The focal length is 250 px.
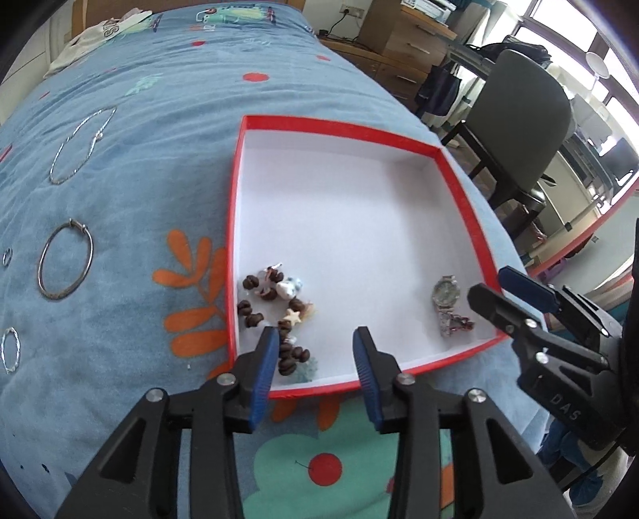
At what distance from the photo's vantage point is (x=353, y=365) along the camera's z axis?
0.486ft

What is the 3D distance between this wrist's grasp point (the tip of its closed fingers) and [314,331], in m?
0.02

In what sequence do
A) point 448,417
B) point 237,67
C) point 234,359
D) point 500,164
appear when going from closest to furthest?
1. point 448,417
2. point 234,359
3. point 237,67
4. point 500,164

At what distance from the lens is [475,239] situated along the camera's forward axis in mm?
187

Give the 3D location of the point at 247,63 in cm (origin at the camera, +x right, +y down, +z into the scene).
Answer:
(-13.3, -40.0, 33.7)

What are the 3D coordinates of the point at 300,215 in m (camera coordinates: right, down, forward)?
(-0.013, -0.041, 0.187)

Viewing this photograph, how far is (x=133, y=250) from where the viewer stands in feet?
0.45

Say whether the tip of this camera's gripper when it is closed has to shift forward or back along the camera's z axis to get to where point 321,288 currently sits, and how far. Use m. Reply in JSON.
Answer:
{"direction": "forward", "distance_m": 0.035}

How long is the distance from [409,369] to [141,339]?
0.527 ft

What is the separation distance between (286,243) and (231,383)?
0.12 meters

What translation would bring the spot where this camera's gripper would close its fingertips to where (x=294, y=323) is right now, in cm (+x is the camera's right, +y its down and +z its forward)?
(-1.3, -0.1, 1.6)

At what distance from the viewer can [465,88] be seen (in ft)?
3.55

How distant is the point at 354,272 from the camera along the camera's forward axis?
177 millimetres

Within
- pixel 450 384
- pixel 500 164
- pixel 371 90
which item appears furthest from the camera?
pixel 500 164

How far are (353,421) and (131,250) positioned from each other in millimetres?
185

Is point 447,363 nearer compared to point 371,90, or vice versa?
point 447,363

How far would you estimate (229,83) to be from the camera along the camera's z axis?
0.894ft

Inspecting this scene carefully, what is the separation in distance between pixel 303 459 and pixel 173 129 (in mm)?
311

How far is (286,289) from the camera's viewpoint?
150mm

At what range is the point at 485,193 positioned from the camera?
1294 mm

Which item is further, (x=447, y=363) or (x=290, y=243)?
(x=290, y=243)

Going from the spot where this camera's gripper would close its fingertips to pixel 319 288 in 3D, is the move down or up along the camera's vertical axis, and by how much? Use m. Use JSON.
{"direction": "up", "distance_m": 0.021}

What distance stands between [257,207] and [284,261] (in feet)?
0.17

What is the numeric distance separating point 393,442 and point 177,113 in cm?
37.6

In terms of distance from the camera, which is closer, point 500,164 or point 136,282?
point 136,282

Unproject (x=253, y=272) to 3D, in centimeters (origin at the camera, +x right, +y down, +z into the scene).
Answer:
(-4.1, 0.2, 15.7)

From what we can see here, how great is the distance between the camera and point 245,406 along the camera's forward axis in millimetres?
68
